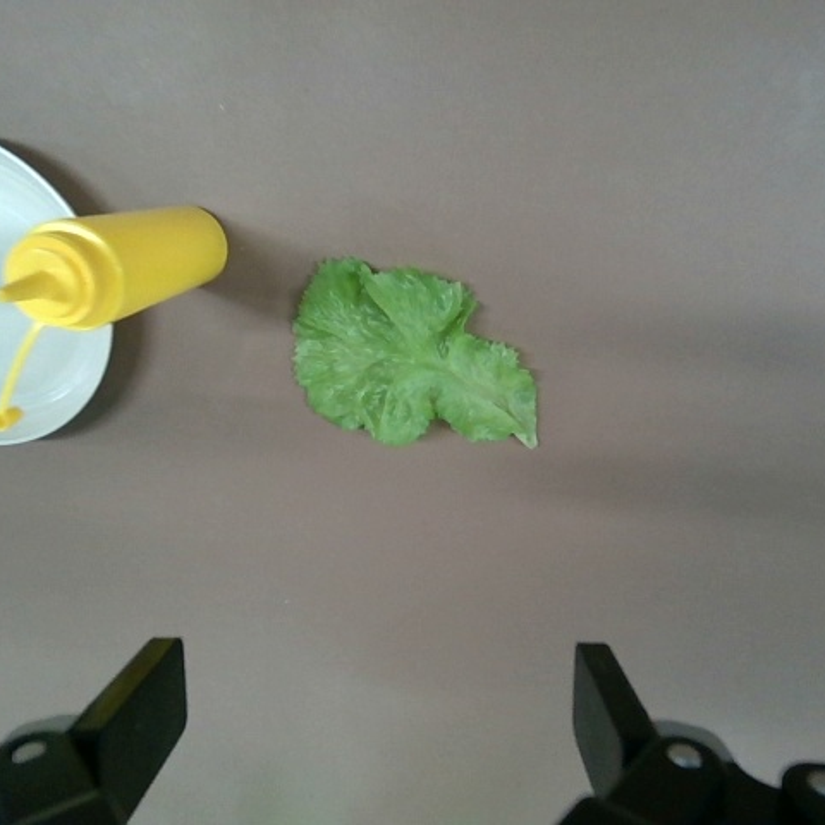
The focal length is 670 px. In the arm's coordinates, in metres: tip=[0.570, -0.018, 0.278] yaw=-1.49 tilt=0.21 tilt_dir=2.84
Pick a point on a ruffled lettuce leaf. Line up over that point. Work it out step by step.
Ruffled lettuce leaf: at (409, 356)
Spot straight below the gripper: (440, 382)
Offset right in the image ≈ -0.019 m
Offset up in the image ≈ 0.016 m
Image right, in the arm's axes = (cos(yaw), sin(yaw)) = (cos(-1.49), sin(-1.49)) = (0.081, -0.997)
Image up, in the arm's axes = (-sin(yaw), cos(yaw)) = (0.997, 0.081)
Move = offset right * image right + offset up * image up = -0.019 * (0.081, -0.997) + 0.016 * (0.997, 0.081) = (0.014, 0.020) m
Target = tip + move = (0.570, -0.018) + (0.014, 0.020) = (0.584, 0.002) m
Length of the move = sqrt(0.014^2 + 0.020^2) = 0.024 m
Lined up to begin with (within 0.02 m)? 0.024 >= 0.02, so no
